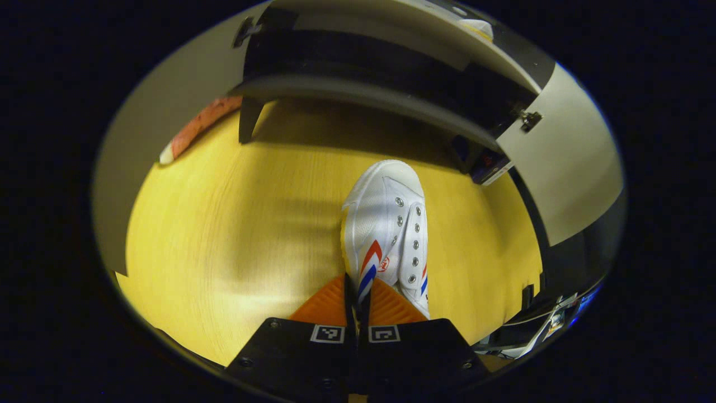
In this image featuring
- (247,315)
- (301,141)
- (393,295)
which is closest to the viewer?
(393,295)

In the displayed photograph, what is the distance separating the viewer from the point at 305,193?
24.5 centimetres

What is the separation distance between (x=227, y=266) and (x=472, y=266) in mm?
369

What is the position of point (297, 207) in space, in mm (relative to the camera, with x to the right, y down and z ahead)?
(-82, 6, 230)

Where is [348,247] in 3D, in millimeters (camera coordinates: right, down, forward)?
(-8, 39, 136)

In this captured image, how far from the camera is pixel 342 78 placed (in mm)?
207

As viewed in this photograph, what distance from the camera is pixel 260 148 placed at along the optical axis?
26.8 centimetres

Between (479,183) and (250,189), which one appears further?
(479,183)

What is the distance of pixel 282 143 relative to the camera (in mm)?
285

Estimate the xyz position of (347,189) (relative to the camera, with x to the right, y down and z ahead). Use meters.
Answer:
(-0.017, -0.025, 0.266)

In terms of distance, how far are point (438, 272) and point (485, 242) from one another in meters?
0.15

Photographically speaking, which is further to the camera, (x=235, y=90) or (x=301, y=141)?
(x=301, y=141)

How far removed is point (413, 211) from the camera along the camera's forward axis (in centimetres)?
16.3

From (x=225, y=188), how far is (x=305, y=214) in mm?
136

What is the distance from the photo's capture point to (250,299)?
0.15 metres

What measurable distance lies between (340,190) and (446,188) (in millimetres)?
215

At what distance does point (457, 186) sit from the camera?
0.35m

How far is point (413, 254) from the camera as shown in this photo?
0.499 feet

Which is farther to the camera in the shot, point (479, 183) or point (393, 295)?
point (479, 183)

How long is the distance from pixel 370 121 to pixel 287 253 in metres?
0.37

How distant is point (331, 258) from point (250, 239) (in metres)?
0.11

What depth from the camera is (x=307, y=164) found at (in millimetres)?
273

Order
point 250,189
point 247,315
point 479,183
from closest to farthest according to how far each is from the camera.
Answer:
point 247,315, point 250,189, point 479,183
